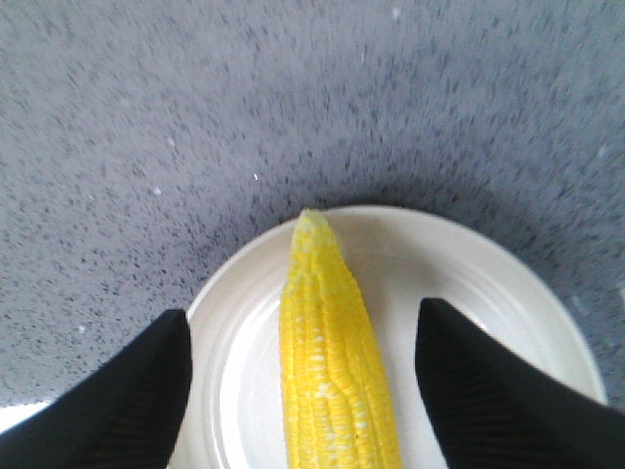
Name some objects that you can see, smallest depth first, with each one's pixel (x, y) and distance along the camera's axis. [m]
1. yellow corn cob: [338, 412]; 0.191 m
2. white plate: [397, 258]; 0.232 m

